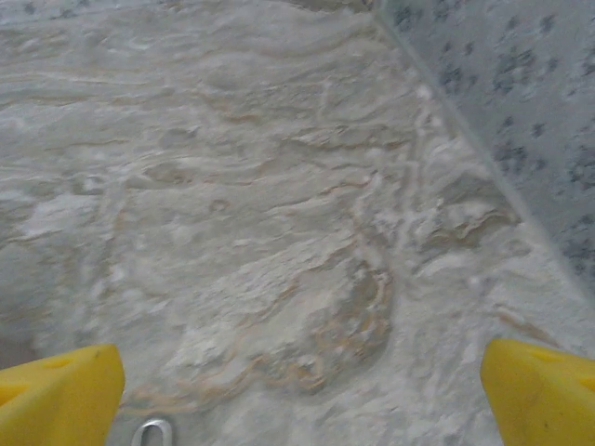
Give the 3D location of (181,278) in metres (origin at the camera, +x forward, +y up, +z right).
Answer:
(0.256, -0.039, -0.083)

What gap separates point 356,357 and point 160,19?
37.8 cm

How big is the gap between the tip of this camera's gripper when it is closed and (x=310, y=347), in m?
0.152

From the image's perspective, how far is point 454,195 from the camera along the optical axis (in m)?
0.297

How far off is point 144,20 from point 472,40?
1.127 feet

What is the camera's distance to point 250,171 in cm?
30.0

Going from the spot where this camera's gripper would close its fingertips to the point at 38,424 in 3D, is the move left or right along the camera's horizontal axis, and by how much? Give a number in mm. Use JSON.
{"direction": "left", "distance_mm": 49}

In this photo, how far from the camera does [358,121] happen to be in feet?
1.083

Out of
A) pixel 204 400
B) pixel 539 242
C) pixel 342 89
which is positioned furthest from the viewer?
pixel 342 89

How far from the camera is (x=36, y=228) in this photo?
265 millimetres

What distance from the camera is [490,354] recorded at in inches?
3.59

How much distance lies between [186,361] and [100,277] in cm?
8.7

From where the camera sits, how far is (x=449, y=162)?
0.313 meters

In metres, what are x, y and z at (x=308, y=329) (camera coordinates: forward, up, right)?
(0.243, -0.072, 0.006)

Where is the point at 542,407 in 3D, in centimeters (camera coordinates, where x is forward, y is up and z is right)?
(7.3, -3.7, 4.9)

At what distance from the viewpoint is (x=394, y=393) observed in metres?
0.225

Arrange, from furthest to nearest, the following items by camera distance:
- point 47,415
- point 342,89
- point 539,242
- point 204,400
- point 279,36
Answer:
point 279,36 → point 342,89 → point 539,242 → point 204,400 → point 47,415

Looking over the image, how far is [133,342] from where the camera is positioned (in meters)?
0.234

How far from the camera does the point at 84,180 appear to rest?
0.286m

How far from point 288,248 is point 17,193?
214mm

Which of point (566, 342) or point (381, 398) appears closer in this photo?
point (381, 398)

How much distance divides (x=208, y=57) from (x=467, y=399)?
1.187 ft

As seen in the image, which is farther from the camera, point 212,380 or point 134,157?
point 134,157

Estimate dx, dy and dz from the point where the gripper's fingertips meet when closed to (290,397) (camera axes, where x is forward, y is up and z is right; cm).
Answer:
(12.9, -7.2, -0.6)

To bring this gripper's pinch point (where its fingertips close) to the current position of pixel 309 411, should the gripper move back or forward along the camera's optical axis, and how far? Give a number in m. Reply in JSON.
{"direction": "forward", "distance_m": 0.125}

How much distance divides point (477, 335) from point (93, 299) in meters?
0.262

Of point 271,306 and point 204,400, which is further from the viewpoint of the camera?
point 271,306
